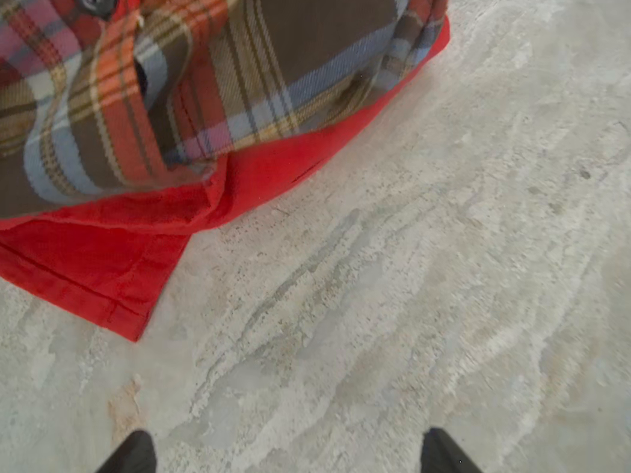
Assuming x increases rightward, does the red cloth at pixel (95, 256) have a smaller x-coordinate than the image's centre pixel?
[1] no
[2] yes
2
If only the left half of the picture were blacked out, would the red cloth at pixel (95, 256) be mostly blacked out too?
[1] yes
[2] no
1
